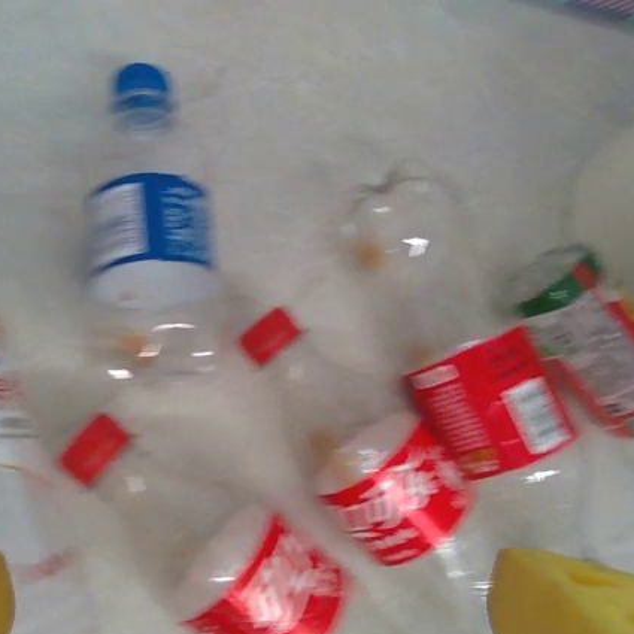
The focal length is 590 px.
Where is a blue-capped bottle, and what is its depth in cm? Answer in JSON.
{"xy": [155, 282], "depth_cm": 25.0}
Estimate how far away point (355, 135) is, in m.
0.385
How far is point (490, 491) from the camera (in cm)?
35.1
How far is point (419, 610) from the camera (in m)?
0.314
